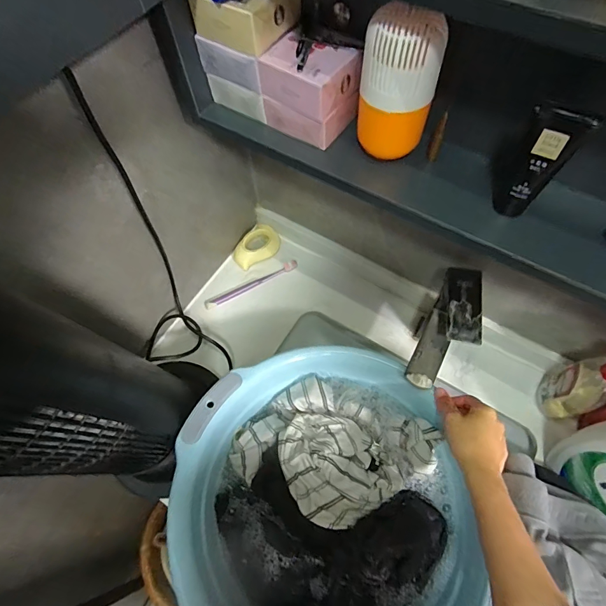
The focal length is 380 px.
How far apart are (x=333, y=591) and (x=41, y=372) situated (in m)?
0.450

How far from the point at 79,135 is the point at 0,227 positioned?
0.117 metres

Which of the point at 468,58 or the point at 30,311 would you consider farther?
the point at 30,311

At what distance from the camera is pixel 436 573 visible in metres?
0.463

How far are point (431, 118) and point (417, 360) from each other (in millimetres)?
304

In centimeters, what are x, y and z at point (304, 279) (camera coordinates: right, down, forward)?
(0.3, -4.6, 72.9)

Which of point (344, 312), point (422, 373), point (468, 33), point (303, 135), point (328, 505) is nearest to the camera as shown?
point (468, 33)

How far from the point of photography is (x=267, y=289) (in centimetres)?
72.8

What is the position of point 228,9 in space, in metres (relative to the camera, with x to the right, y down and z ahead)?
(-0.066, -0.261, 0.335)

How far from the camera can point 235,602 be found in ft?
1.517

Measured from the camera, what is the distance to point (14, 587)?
0.666 meters

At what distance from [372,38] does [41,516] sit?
84.5 centimetres

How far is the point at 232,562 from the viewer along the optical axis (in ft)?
1.581

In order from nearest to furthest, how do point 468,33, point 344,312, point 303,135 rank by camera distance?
point 468,33
point 303,135
point 344,312

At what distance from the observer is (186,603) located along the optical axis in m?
0.380

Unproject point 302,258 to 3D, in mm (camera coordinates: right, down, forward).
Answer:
(-1, -89, 758)

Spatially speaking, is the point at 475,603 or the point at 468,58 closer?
the point at 468,58

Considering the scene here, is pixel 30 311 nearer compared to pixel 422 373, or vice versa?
pixel 30 311

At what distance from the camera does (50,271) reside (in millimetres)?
426

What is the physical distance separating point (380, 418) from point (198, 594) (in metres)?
0.299

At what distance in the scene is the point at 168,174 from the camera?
0.508m

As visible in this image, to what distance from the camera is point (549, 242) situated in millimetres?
390

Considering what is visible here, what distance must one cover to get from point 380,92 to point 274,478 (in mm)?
478
